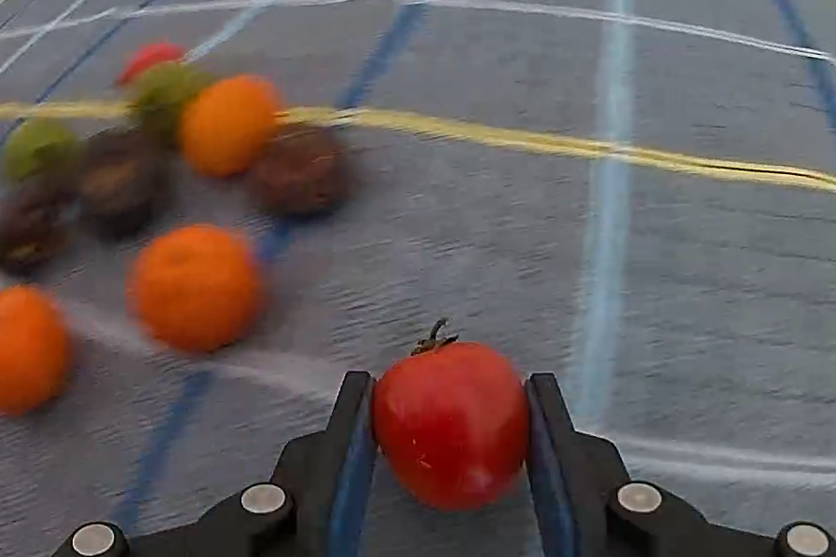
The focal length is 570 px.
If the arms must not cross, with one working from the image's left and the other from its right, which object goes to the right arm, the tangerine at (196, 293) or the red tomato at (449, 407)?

The red tomato.

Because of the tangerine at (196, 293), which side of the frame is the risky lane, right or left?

Left.

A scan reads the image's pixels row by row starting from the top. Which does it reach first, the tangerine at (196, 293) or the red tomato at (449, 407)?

The tangerine.

